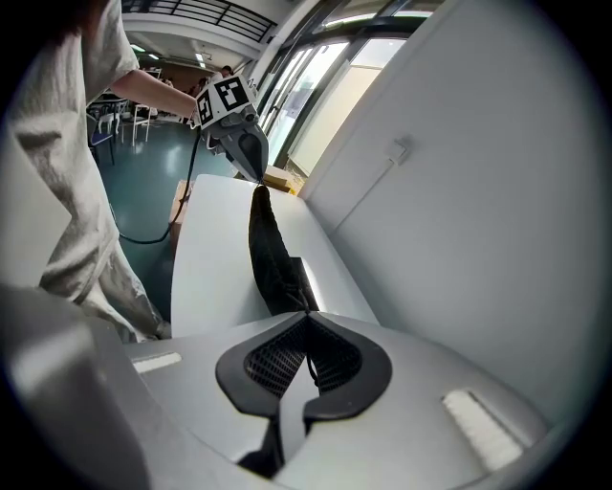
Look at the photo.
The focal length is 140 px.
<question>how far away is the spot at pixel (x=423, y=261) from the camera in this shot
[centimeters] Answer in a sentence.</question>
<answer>From where the picture was taken, the spot at pixel (x=423, y=261) is about 49.4 cm away.</answer>
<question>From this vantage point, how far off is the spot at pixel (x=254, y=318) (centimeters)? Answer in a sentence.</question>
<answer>The estimated depth of the spot at pixel (x=254, y=318) from the camera is 29.7 cm.</answer>
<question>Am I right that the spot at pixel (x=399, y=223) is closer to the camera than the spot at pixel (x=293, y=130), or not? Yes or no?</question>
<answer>Yes.</answer>
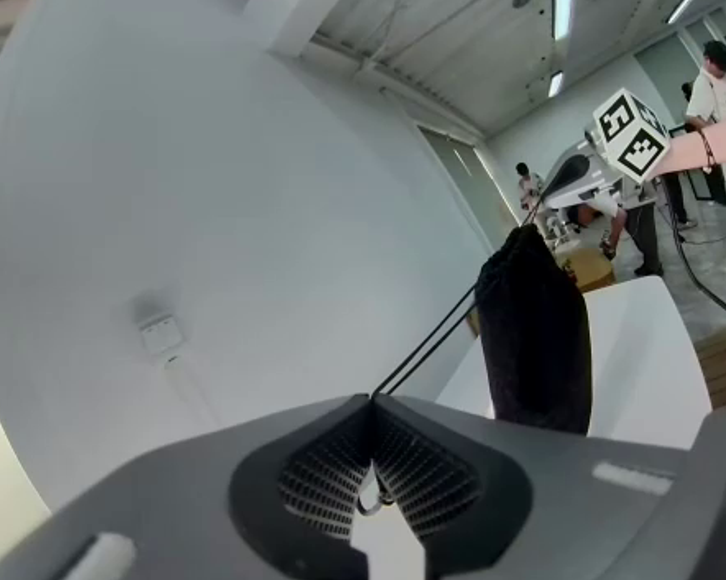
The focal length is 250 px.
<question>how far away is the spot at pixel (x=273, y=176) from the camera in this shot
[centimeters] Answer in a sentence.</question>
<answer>From where the picture was taken, the spot at pixel (x=273, y=176) is about 73.7 cm away.</answer>
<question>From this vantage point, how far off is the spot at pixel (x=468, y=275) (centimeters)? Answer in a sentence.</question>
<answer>The estimated depth of the spot at pixel (x=468, y=275) from the camera is 150.7 cm.</answer>
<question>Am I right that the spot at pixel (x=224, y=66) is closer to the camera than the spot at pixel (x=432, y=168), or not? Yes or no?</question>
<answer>Yes.</answer>
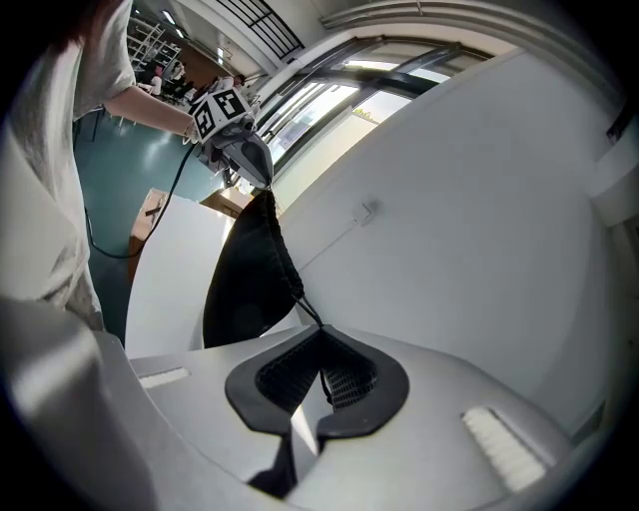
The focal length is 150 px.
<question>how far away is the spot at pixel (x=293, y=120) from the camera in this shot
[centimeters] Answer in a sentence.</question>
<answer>From where the picture was taken, the spot at pixel (x=293, y=120) is about 176.9 cm away.</answer>
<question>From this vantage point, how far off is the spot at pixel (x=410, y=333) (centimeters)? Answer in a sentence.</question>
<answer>The estimated depth of the spot at pixel (x=410, y=333) from the camera is 52.0 cm.</answer>
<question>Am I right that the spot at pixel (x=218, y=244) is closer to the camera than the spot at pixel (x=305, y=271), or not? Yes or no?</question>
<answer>Yes.</answer>
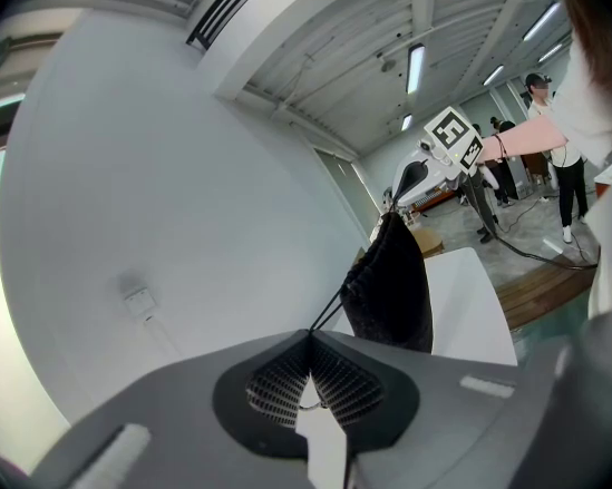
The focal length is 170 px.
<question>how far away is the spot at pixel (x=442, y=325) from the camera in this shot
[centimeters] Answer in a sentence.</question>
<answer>From where the picture was taken, the spot at pixel (x=442, y=325) is about 37.5 cm away.</answer>
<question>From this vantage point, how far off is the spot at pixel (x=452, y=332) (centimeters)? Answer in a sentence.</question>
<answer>The estimated depth of the spot at pixel (x=452, y=332) from the camera is 33.4 cm.</answer>
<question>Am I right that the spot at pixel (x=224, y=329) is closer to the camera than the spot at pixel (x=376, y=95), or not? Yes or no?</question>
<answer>Yes.</answer>
